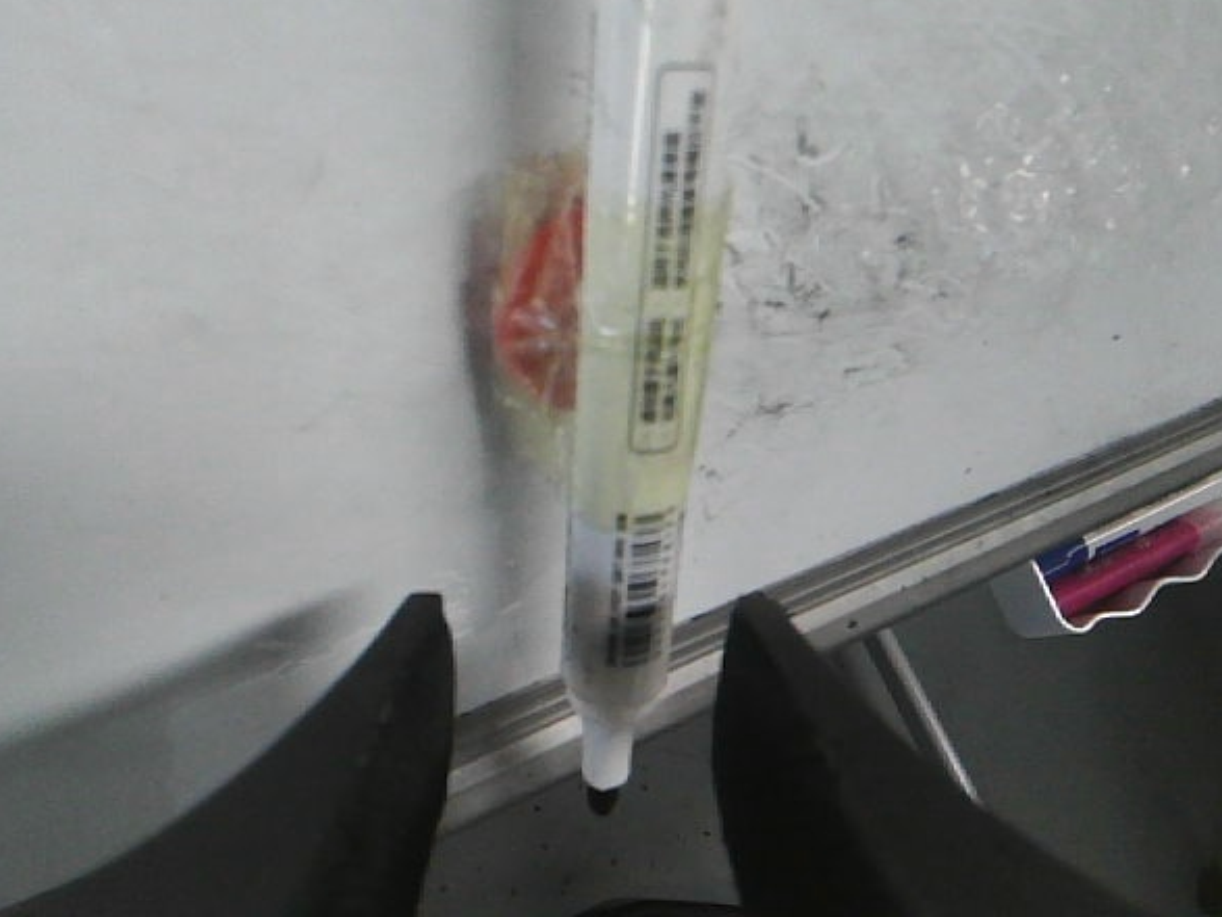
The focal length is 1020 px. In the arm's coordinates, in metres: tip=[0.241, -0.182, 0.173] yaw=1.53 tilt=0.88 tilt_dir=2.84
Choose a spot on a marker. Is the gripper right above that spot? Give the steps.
Marker: at (657, 194)
Going straight down, the gripper lands at: (473, 735)
Offset right in the image ≈ -0.005 m, after correcting for the viewing angle (in raw pixels, the point is right of the landing spot)
Offset up in the image ≈ 0.043 m
Image right, in the arm's axes = (cos(yaw), sin(yaw)) = (cos(1.53), sin(1.53)) = (0.041, 0.999)
Image up, in the arm's axes = (-sin(yaw), cos(yaw)) = (-0.999, 0.041)
Move = offset right * image right + offset up * image up = -0.005 * (0.041, 0.999) + 0.043 * (-0.999, 0.041) = (-0.043, -0.003) m
Goal = tip + move = (0.241, -0.182) + (-0.043, -0.003) = (0.198, -0.185) m
Distance to move = sqrt((-0.043)^2 + (-0.003)^2) = 0.043 m
Lined up (within 0.02 m)? 0.043 >= 0.02, so no
